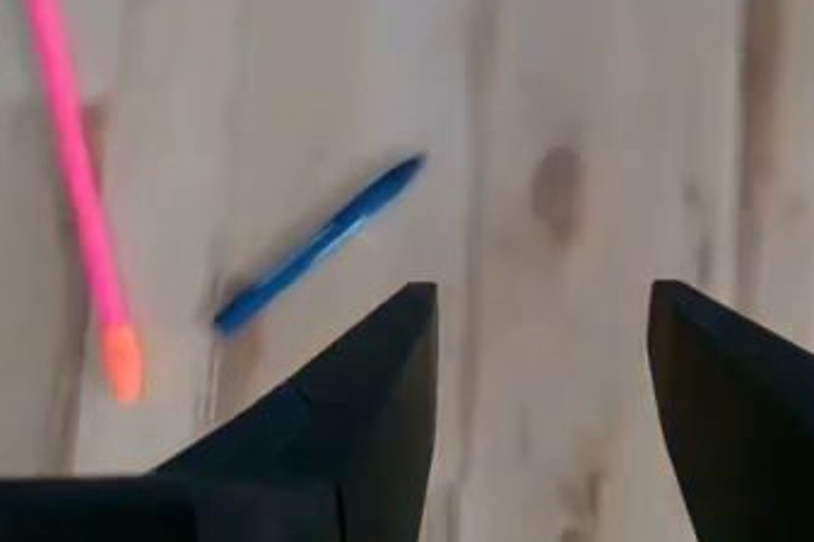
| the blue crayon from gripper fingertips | 17.0 cm. |
